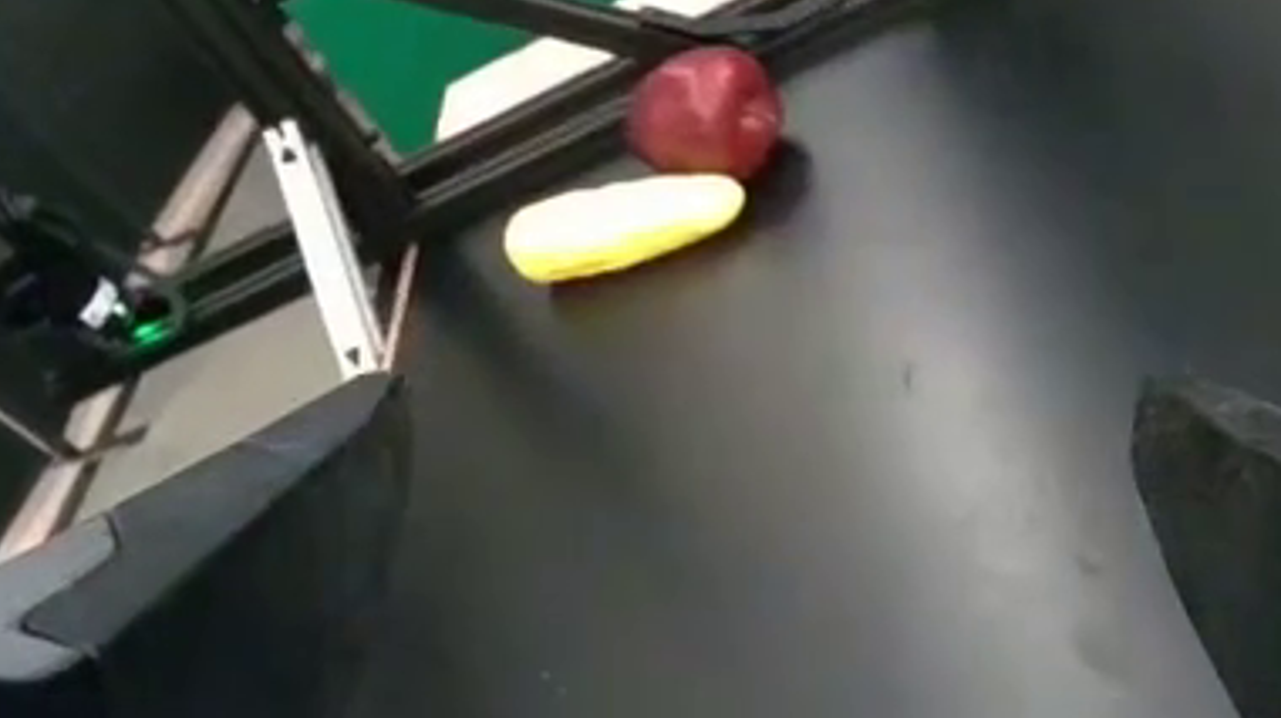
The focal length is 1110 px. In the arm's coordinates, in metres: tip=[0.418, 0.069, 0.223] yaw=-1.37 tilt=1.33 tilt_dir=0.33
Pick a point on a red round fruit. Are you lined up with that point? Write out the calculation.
Red round fruit: pixel (706, 116)
Going straight down, the gripper lands: below the image
Error right in the image ≈ -0.089 m
Error up in the image ≈ 0.378 m
Image right, in the arm's axes = (cos(yaw), sin(yaw)) = (cos(-1.37), sin(-1.37)) = (0.199, -0.980)
Image up, in the arm's axes = (-sin(yaw), cos(yaw)) = (0.980, 0.199)
Move = error right × image right + error up × image up = -0.089 × (0.199, -0.980) + 0.378 × (0.980, 0.199) = (0.353, 0.162) m
Goal = tip + move = (0.418, 0.069) + (0.353, 0.162) = (0.771, 0.231) m
Length of the move = √(0.353² + 0.162²) = 0.388 m
Lined up (within 0.02 m)? 0.388 ≥ 0.02, so no
